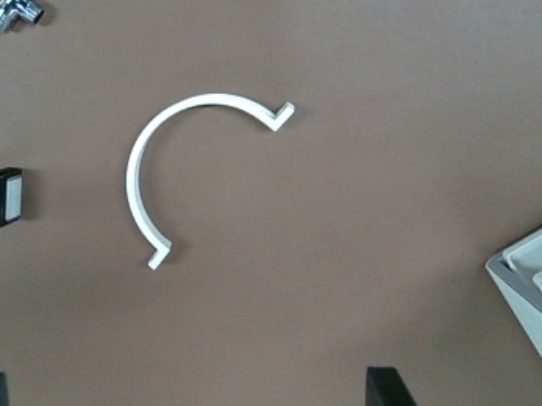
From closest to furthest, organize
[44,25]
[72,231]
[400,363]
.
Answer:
[44,25] → [72,231] → [400,363]

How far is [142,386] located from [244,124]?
0.282 meters

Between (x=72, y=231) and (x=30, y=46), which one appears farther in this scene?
(x=72, y=231)

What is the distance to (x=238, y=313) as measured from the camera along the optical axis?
0.600 metres

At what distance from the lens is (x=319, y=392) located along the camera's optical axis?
62.3cm

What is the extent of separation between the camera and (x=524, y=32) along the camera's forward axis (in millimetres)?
551

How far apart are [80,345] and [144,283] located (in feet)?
0.304

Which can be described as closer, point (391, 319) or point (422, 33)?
point (422, 33)

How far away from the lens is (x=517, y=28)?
550mm

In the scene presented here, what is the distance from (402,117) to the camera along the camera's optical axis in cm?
56.4

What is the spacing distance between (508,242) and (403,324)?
0.414ft

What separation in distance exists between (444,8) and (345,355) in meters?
0.342

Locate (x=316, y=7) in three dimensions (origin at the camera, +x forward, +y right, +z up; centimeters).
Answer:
(53.6, 4.1, 17.6)

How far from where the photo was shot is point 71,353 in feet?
1.974

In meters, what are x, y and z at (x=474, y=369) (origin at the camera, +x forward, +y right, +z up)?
(0.625, 0.199, -0.163)

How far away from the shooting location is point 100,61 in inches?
21.16

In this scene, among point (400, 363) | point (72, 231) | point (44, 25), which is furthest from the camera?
point (400, 363)

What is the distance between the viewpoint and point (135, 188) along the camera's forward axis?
1.802ft

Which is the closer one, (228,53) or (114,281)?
(228,53)

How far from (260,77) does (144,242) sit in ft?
0.629

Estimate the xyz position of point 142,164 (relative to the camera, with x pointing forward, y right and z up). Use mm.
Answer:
(561, -120, 36)

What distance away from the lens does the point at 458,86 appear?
560 mm

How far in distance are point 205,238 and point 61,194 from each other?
14.3 cm
